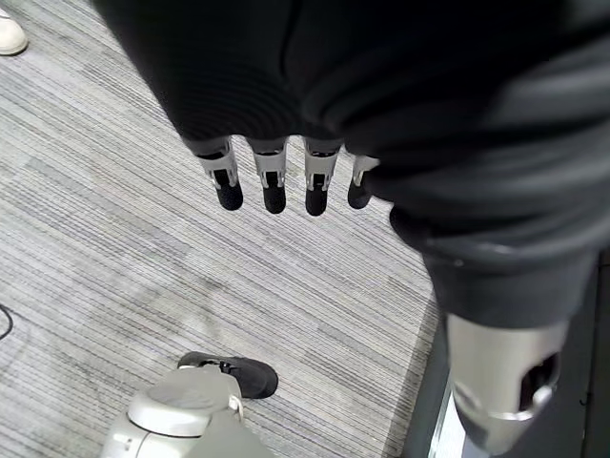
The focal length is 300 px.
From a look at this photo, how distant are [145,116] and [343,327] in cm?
63.7

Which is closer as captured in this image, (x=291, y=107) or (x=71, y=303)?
(x=291, y=107)

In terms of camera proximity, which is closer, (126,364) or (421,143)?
(421,143)

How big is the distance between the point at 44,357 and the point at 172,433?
0.42 metres

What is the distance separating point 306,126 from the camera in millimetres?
80

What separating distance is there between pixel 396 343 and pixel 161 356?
0.50 metres

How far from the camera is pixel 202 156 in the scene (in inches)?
4.68

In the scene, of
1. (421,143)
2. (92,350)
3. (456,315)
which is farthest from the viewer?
(92,350)

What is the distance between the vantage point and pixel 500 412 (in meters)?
0.09

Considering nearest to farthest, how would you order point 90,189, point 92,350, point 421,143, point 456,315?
point 421,143
point 456,315
point 92,350
point 90,189

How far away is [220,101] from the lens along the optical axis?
7.3 centimetres

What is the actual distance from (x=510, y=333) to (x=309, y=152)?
88 millimetres

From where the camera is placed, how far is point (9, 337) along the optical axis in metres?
0.49

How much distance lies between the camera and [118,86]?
0.65 m

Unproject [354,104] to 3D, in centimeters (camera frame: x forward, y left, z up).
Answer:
(5.7, -0.8, 2.8)

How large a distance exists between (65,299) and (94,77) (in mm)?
471

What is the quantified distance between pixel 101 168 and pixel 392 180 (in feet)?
2.31

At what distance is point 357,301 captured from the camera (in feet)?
2.27

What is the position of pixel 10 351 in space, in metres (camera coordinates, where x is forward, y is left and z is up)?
(0.485, 0.496, -0.171)

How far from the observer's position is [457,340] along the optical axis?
8.3cm

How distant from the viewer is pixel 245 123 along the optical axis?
0.267ft

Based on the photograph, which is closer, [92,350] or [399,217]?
[399,217]

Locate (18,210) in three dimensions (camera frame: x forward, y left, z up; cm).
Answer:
(53.7, 53.1, 6.9)
